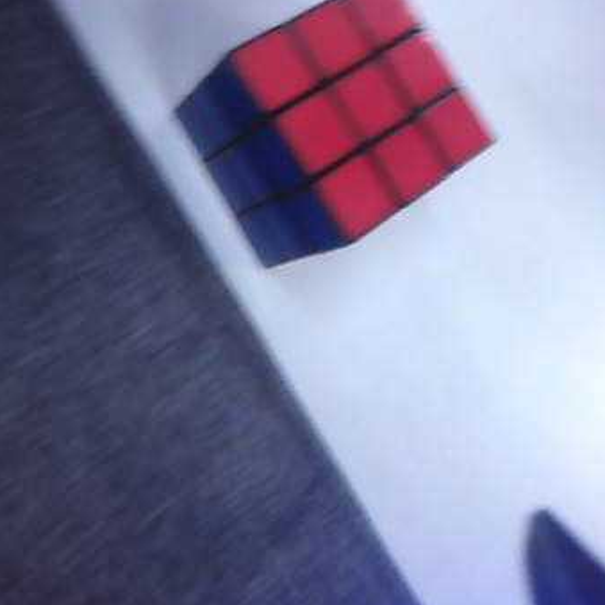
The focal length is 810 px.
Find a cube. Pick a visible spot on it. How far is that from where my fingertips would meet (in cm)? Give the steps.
Where the fingertips would meet: pixel (215, 519), depth ≈ 9.5 cm
Cube: pixel (325, 122), depth ≈ 20.2 cm
Forward = object depth - fingertip depth = 20.2 - 9.5 = 10.7 cm
Right of the fingertips ≈ 1.7 cm
Down from the fingertips ≈ -5.6 cm
Distance = √(forward² + right² + down²) = √(10.7² + 1.7² + (-5.6)²) = 12.2 cm
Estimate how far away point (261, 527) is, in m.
0.21
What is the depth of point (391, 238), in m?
0.27
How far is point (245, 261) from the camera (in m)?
0.25
